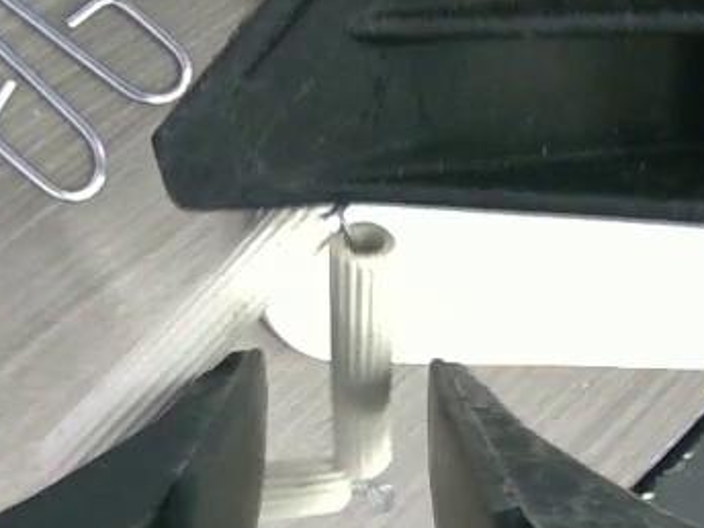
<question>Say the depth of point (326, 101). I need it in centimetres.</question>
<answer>11.6 centimetres</answer>
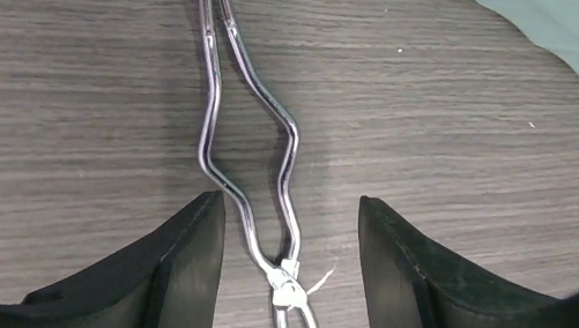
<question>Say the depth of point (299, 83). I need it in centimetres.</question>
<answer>17.2 centimetres</answer>
